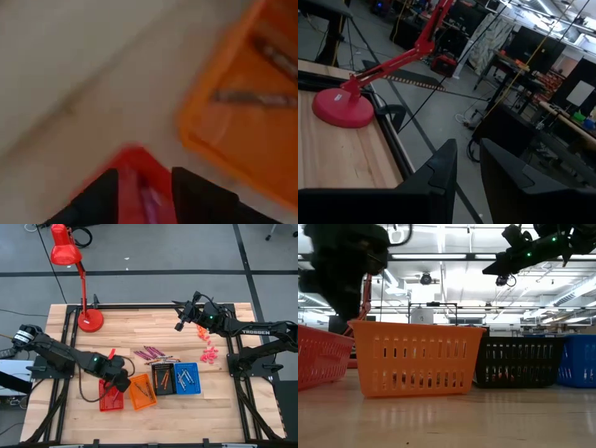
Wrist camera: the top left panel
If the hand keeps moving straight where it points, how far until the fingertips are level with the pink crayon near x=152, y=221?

6.0 cm

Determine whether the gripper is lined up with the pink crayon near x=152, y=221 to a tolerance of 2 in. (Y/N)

N

